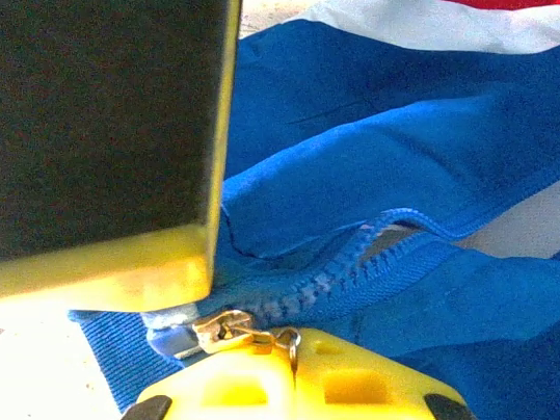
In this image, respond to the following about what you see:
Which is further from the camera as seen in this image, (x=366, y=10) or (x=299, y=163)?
(x=366, y=10)

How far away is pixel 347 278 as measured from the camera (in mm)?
108

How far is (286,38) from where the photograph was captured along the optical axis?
23.5 cm

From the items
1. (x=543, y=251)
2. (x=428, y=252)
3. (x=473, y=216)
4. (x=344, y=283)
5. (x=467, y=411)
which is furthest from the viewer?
(x=543, y=251)

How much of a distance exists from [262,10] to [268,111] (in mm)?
106

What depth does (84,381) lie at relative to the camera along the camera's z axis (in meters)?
0.176

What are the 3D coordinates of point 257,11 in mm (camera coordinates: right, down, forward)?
(-16, -139, 281)

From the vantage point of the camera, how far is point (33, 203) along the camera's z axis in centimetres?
4.0

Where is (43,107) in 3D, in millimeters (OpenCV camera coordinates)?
(-20, -9, 34)

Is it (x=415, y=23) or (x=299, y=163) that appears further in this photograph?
(x=415, y=23)

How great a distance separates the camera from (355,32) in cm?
24.5

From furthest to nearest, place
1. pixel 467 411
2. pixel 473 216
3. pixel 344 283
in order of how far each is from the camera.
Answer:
pixel 473 216 → pixel 344 283 → pixel 467 411

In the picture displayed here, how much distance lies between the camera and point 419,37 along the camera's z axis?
0.844 feet

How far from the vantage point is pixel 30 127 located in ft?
0.115

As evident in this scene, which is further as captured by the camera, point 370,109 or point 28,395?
point 370,109

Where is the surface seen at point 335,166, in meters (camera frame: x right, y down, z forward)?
(0.019, -0.015, 0.141)

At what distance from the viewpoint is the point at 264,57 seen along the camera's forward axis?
0.229m

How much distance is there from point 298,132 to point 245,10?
0.118 meters

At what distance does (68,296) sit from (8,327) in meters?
0.163

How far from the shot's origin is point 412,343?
0.135 m

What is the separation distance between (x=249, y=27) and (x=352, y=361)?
0.253 metres

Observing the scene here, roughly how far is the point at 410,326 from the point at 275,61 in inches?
6.39

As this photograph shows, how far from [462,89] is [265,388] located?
22.3 centimetres
